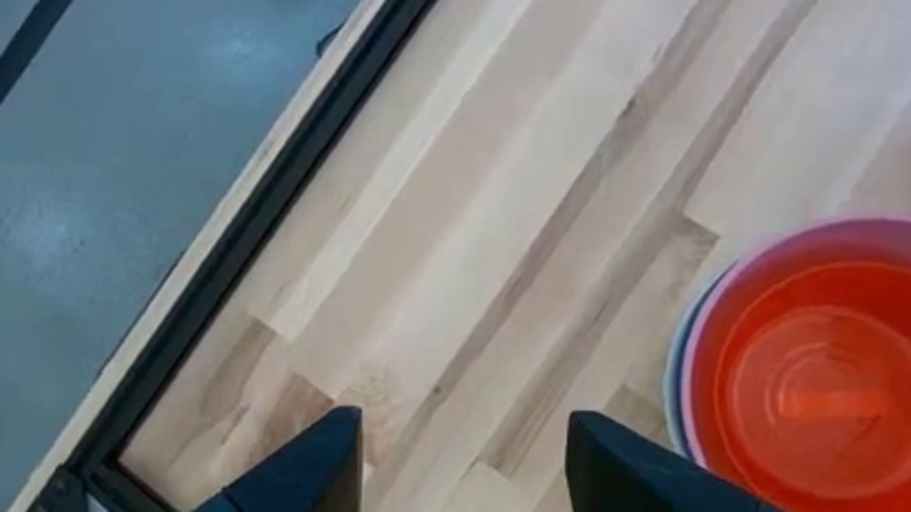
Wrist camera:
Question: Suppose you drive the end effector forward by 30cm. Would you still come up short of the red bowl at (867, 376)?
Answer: no

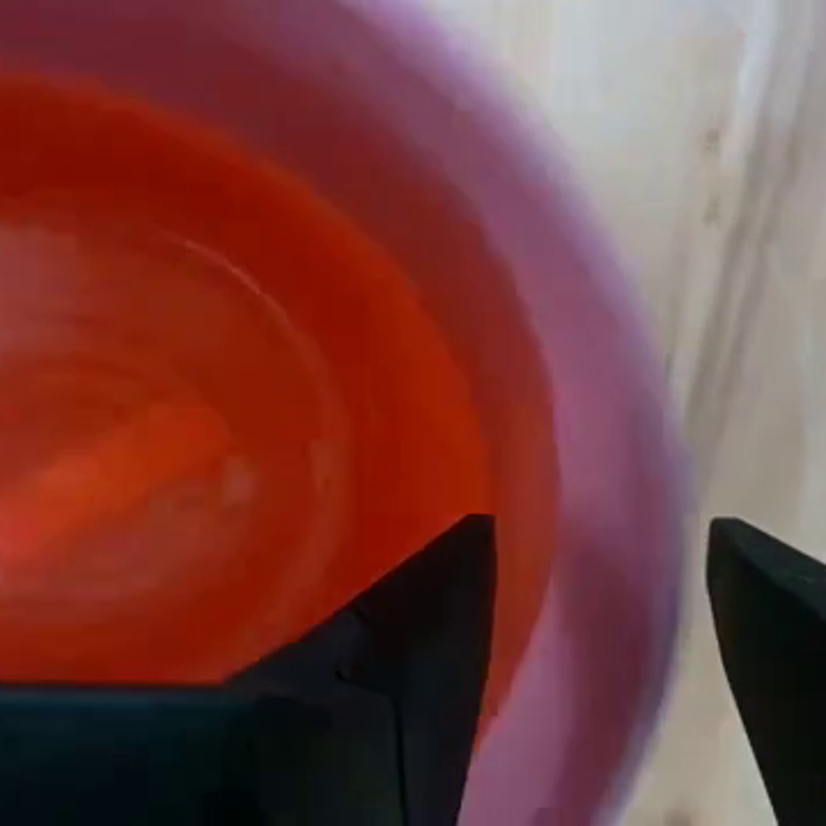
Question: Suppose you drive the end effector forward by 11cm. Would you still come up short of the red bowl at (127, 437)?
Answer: no

